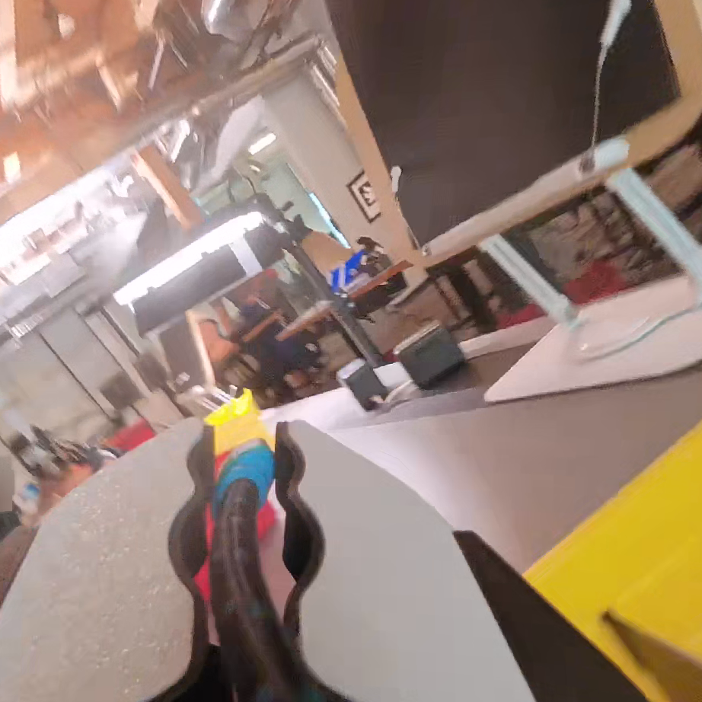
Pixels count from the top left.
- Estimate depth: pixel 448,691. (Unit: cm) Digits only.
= 6.7
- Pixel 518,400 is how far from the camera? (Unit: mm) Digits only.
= 627
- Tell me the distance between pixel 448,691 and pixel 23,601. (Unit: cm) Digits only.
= 5.5
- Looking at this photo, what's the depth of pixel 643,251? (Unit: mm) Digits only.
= 3259
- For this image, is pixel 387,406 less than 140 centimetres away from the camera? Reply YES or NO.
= YES.
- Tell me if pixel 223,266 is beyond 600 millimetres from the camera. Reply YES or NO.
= YES.
